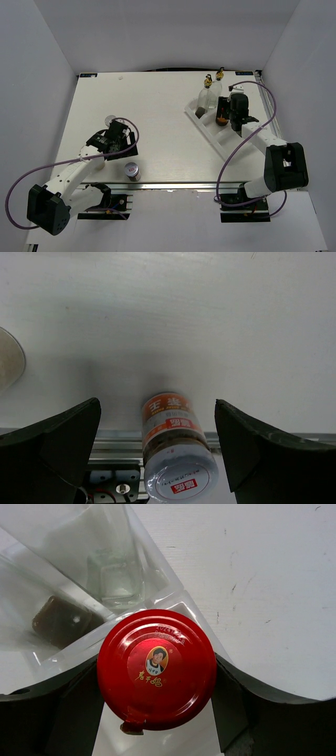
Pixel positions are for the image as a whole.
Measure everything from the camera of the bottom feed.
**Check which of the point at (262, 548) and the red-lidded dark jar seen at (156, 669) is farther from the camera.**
That would be the point at (262, 548).

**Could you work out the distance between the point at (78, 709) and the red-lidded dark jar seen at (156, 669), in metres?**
Roughly 0.042 m.

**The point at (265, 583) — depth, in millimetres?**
Roughly 265 mm from the viewpoint.

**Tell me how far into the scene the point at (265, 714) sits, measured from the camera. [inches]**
That's 2.4 in.

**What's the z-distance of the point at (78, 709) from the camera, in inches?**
Estimated at 3.7 in.

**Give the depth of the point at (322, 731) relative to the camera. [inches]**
The depth is 1.7 in.

